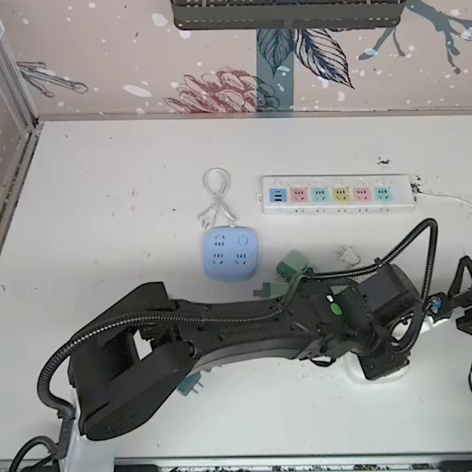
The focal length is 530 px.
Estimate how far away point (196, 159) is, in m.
1.148
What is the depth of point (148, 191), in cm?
109.7
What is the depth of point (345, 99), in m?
1.249
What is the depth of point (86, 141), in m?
1.208
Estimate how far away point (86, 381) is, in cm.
47.9
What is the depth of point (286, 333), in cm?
55.3
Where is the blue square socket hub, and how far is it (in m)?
(230, 251), 0.982 m
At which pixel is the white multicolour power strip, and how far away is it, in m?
(280, 193), 1.054 m
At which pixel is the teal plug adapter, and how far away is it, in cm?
(185, 387), 82.8 cm
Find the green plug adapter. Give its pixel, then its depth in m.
(295, 262), 0.984 m
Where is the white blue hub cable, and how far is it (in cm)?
(216, 180), 111.3 cm
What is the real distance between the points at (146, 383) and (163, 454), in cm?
44.7
